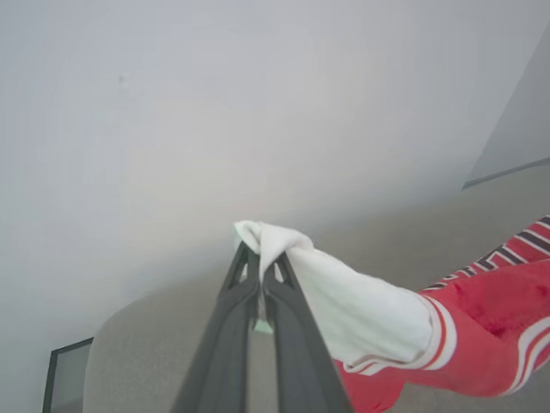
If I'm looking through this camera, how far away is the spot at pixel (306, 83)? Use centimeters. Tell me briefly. Somewhere near 43.7 centimetres.
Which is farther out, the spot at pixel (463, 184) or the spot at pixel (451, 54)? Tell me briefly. I'd go with the spot at pixel (463, 184).
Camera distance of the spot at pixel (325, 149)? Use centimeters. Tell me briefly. About 54.1 centimetres.
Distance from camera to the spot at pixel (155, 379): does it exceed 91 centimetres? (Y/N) N.
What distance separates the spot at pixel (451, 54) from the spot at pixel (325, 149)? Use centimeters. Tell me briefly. They're about 26.2 centimetres apart.
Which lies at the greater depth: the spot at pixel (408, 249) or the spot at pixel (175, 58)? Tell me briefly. The spot at pixel (408, 249) is further away.
